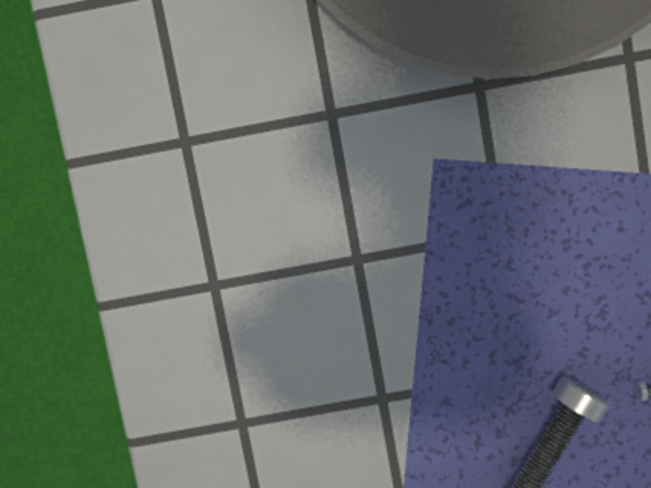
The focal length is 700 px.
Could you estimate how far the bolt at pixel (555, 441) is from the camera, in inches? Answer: 10.5 in
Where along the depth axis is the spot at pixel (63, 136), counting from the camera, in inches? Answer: 10.2 in
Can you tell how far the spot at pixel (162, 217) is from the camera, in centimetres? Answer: 26.4 cm
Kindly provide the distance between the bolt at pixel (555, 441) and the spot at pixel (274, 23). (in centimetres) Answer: 18.6 cm
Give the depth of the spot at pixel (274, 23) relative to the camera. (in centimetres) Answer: 25.6 cm
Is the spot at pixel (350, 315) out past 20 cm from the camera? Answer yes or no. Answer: yes
